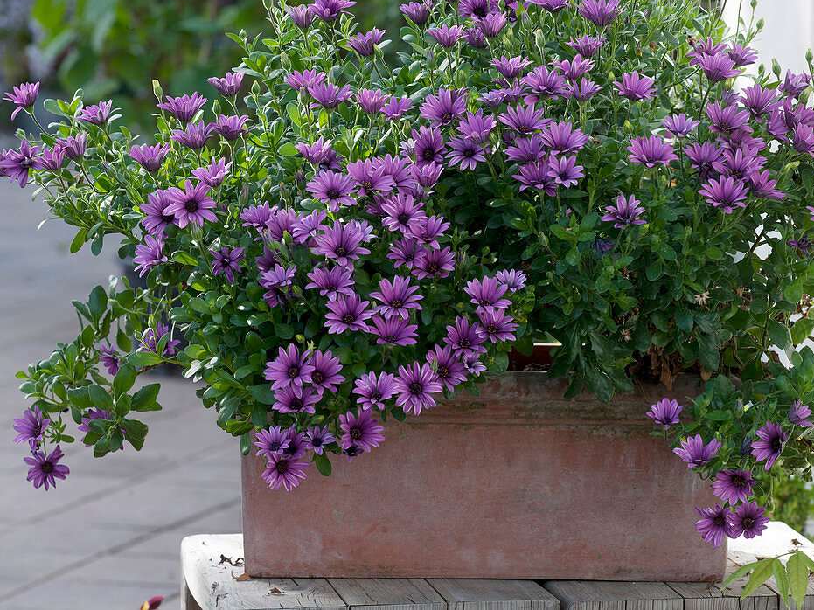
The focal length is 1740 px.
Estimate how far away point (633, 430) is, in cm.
171.7
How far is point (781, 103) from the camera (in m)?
1.637
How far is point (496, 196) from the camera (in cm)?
166.8
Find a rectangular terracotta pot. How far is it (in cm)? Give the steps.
Position in the image: (496, 495)
Endpoints: (246, 514), (703, 483)
Size in the image = √((703 - 246)² + (514 - 483)²) = 458 px
Real size ≈ 45.5 cm
Distance = focal length × real size / size in the image = 1740 × 45.5 / 458 = 172.9 cm
